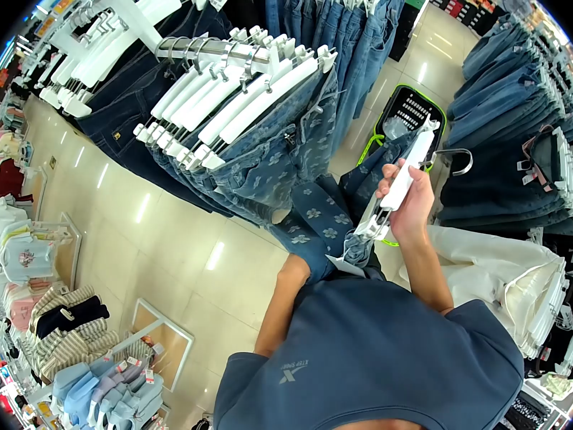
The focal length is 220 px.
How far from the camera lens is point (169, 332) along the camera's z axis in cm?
142.2

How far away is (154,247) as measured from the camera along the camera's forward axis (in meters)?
1.610

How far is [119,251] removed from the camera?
1655 millimetres

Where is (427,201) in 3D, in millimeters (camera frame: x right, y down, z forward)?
(195, -22, 261)

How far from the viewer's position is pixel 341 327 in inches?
10.75

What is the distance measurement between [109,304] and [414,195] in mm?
2598

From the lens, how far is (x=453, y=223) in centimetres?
119.0

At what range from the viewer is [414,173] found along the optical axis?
27.3cm

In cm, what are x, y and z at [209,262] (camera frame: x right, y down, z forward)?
(-56.5, 34.5, 152.7)

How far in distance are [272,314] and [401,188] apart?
34.0 centimetres

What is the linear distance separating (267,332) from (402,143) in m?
0.529

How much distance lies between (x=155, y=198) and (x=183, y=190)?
132.1 cm

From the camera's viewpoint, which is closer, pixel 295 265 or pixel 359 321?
pixel 359 321

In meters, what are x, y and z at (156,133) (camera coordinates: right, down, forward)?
(-0.218, -0.142, 0.306)

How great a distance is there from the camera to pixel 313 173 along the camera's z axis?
1.127 metres

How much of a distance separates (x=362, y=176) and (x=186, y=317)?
5.458 feet

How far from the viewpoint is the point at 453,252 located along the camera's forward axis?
787 mm

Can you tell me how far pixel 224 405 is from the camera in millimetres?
197

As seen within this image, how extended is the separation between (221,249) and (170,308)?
0.730 metres
